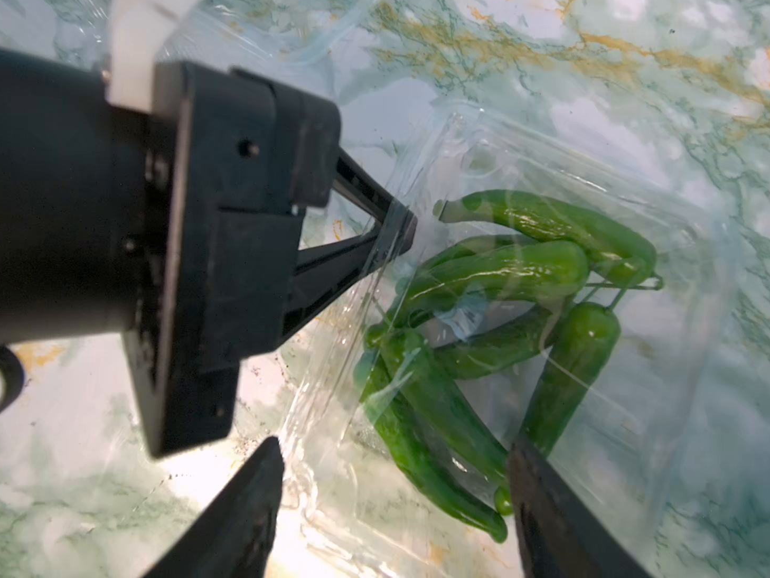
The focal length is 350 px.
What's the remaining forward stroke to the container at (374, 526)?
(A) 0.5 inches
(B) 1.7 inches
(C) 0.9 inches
B
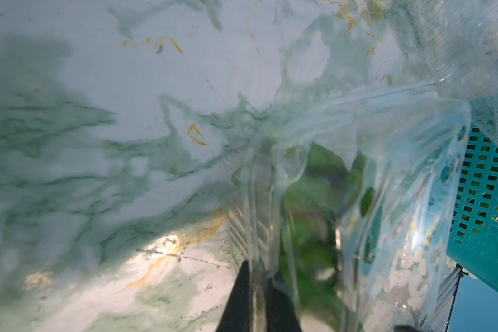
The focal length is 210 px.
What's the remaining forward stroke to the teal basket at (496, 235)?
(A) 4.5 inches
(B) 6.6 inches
A
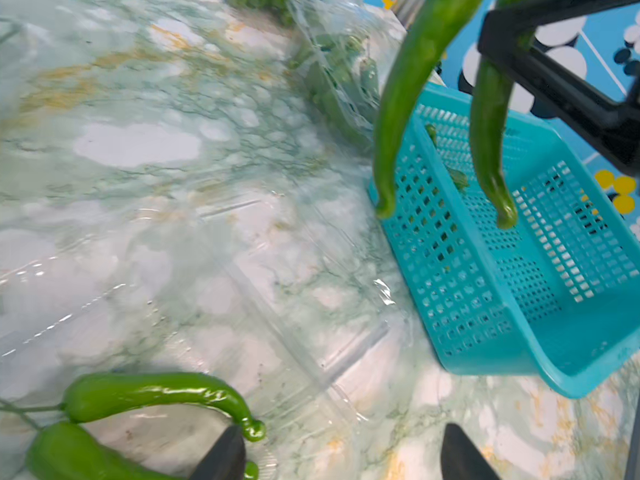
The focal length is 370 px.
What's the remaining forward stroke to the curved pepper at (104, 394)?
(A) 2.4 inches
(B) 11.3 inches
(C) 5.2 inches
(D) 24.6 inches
A
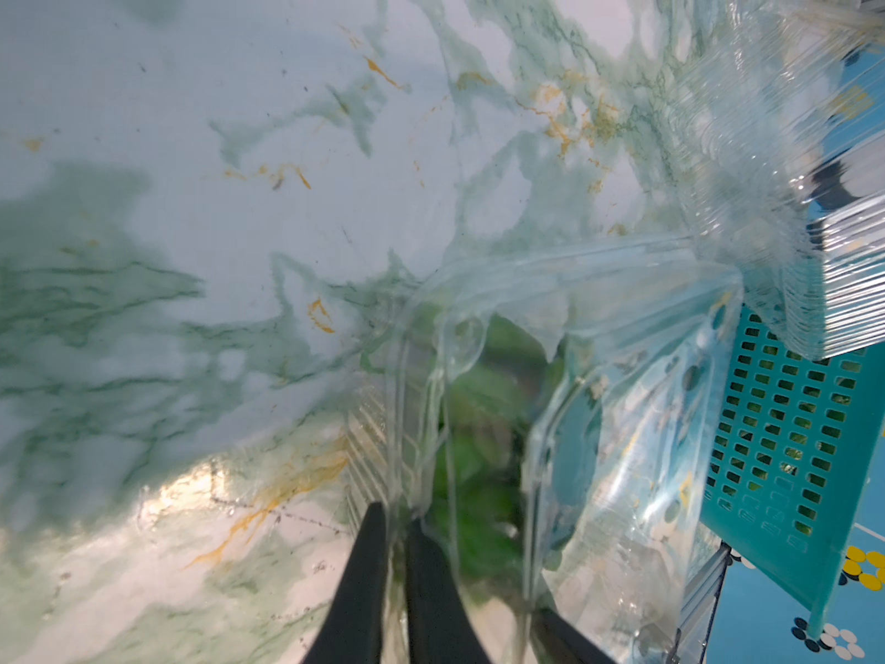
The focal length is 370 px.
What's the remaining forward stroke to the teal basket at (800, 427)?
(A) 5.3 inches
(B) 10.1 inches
A
